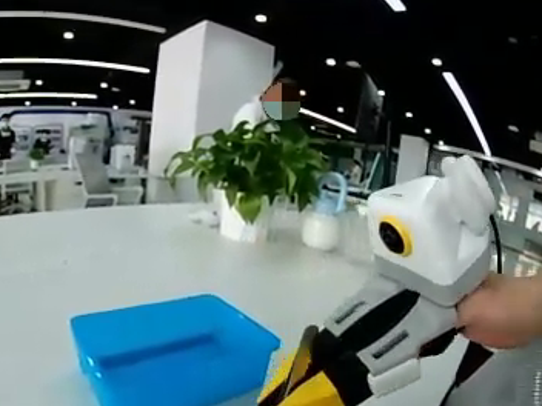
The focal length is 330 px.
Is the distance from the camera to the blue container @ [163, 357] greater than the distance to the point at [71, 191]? No.
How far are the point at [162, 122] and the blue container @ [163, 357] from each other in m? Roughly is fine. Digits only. 3.3
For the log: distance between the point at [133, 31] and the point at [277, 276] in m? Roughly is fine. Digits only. 3.8
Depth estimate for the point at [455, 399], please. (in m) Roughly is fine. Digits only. 0.3
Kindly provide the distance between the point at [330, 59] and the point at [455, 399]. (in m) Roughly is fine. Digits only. 4.1
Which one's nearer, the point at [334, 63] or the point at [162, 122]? point at [162, 122]
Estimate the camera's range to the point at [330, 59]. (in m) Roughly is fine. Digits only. 3.8
